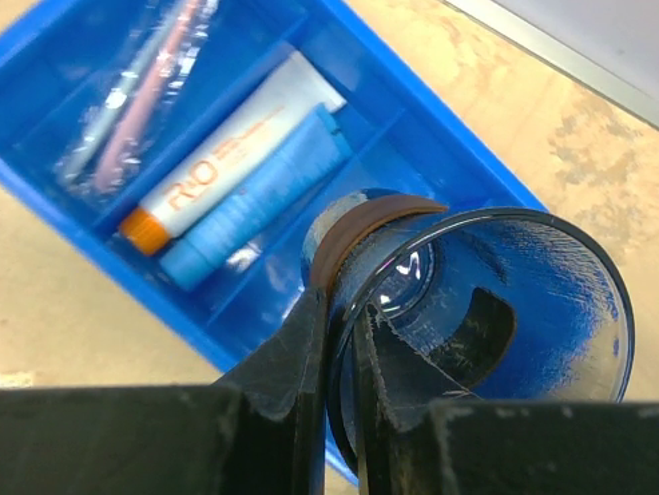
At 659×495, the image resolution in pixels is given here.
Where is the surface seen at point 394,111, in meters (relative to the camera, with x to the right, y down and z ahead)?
(0.042, -0.088, 0.337)

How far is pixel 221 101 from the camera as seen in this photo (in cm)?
31.6

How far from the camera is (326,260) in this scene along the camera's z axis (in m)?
0.151

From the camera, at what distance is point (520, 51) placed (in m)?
0.419

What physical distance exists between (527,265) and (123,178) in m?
0.256

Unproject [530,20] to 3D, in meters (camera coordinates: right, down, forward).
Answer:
(0.168, -0.190, 0.429)

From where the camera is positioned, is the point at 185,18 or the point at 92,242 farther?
the point at 185,18

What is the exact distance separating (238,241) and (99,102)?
119 millimetres

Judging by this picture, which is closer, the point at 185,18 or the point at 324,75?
the point at 185,18

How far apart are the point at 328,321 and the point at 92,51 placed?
261mm

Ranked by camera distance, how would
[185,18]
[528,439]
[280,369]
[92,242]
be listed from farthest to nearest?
[185,18] → [92,242] → [280,369] → [528,439]

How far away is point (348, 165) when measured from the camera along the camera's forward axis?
37.7 cm

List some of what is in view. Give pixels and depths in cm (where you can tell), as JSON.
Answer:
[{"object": "bin", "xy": [28, 107], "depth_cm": 30.4}, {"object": "wrapped toothbrush", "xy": [162, 54], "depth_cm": 30.3}, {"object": "clear cup", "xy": [509, 294]}, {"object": "blue tube", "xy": [249, 210], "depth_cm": 33.7}]

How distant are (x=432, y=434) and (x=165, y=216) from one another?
0.309 metres

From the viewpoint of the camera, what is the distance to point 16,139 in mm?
320

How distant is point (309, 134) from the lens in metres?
0.353

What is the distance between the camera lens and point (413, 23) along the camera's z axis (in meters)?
0.398

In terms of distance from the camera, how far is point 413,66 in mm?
396
